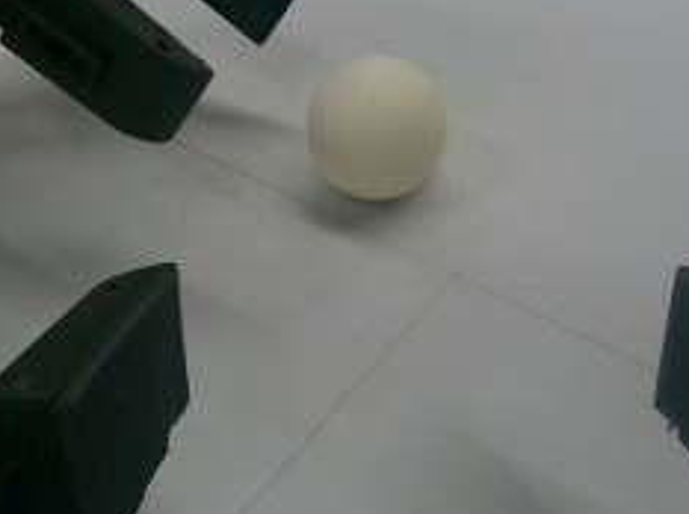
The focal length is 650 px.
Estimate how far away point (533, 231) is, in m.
0.18
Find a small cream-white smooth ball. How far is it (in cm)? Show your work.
Location: (379, 107)
Edges: (377, 57), (377, 199)
Apparent span = 199 - 57 = 142 px
Real span ≈ 3.8 cm
Distance = focal length * real span / apparent span = 650 * 3.8 / 142 = 17.4 cm
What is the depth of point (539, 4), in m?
0.27
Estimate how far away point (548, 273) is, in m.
0.17
